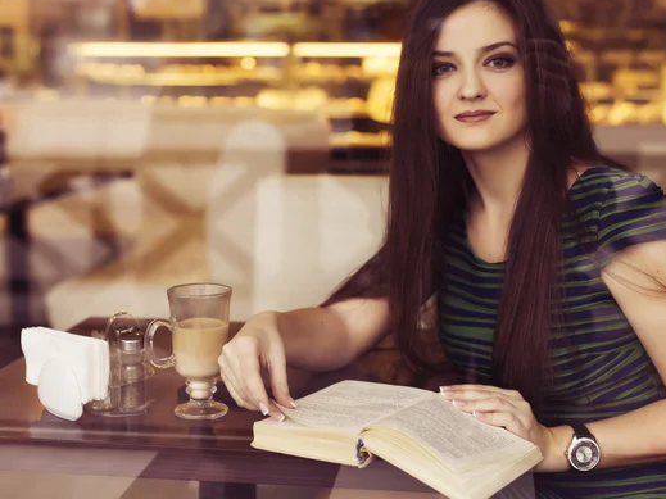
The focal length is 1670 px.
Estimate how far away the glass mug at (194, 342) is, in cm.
178.9
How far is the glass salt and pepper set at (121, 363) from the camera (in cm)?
180.9
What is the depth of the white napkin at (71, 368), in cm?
178.0
